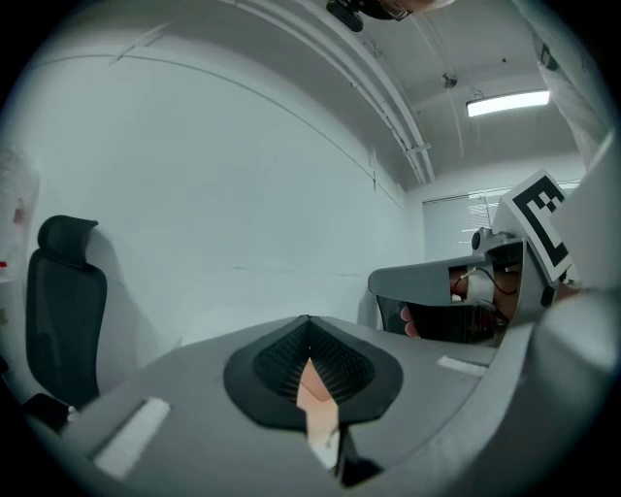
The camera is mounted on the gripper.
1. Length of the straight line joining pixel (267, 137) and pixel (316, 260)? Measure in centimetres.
79.5 cm
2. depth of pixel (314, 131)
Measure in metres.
0.967 m
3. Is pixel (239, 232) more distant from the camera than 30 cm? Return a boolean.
true
